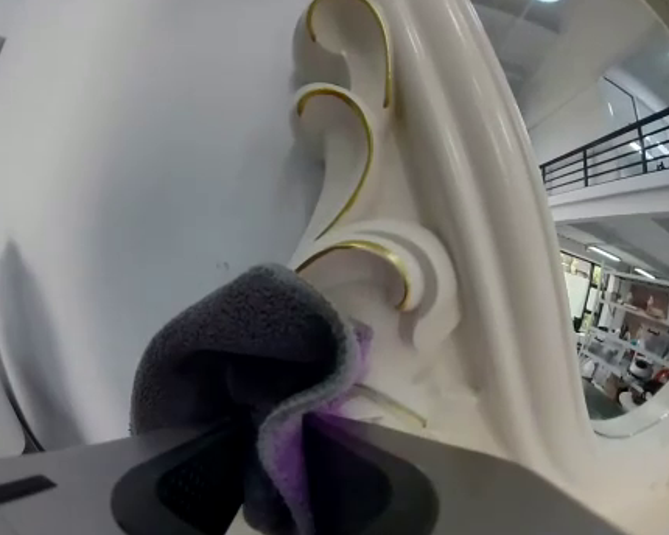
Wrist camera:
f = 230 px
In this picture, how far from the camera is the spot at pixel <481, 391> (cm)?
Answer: 10.4
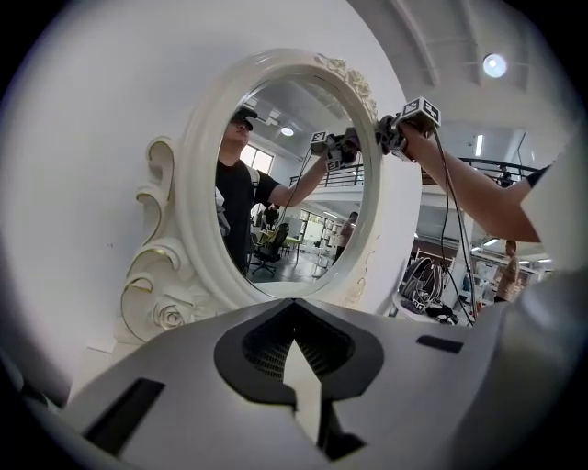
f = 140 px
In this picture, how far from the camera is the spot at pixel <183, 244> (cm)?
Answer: 14.8
